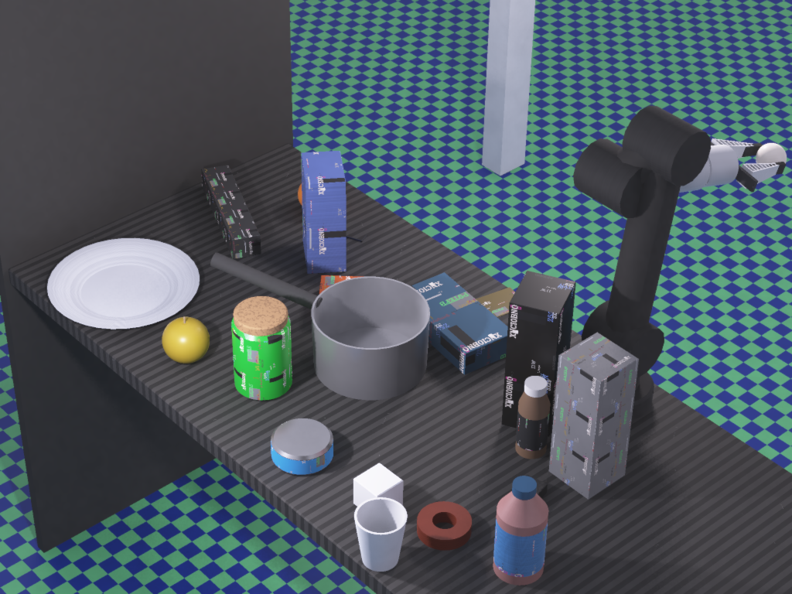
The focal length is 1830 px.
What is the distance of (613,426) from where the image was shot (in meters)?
2.397

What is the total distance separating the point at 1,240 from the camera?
2.801 meters

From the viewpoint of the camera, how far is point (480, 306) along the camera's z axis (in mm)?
2710

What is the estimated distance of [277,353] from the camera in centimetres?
254.6

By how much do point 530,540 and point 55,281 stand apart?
3.007 feet

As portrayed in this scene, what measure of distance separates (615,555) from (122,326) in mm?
818

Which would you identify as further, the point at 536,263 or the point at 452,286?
the point at 536,263

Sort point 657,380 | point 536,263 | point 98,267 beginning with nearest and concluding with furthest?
point 98,267, point 657,380, point 536,263

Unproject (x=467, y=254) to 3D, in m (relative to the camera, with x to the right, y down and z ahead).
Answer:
(0.154, -0.091, 3.931)

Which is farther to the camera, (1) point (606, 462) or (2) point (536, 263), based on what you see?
(2) point (536, 263)

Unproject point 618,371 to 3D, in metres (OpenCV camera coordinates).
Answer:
(0.285, 0.096, 2.337)

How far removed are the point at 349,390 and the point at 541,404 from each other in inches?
11.72

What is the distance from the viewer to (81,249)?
2847 millimetres

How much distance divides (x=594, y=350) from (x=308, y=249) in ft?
1.985

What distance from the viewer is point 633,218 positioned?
242.1 centimetres

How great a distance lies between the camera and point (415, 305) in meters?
2.662

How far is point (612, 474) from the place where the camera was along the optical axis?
2.458 metres
